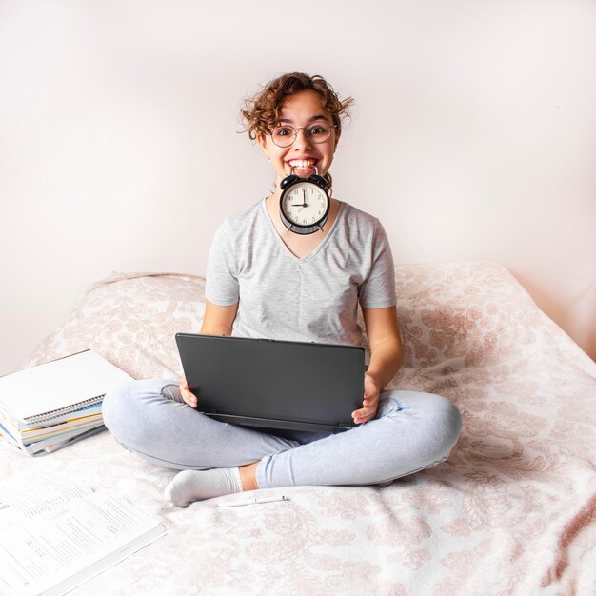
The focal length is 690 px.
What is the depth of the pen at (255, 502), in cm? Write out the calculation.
Opposite edges: (213, 506), (288, 498)
True size across the view ~ 14.2 cm
Size in pixels = sqrt((288 - 213)**2 + (506 - 498)**2) = 75 px
Depth = focal length * true size / size in pixels = 690 * 14.2 / 75 = 130.6 cm
